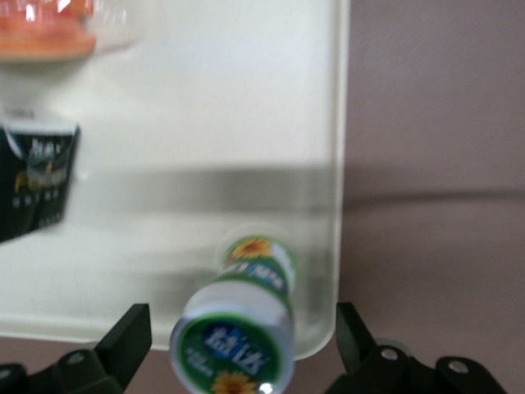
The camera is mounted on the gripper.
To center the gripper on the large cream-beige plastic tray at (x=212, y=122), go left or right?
left

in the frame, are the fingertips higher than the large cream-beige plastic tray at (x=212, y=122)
no

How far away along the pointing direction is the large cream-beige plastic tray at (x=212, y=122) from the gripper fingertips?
5cm

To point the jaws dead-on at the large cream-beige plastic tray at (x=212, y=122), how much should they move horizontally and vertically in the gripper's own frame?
left: 2cm and up: 9cm

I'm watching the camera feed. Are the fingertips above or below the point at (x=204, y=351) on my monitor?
above

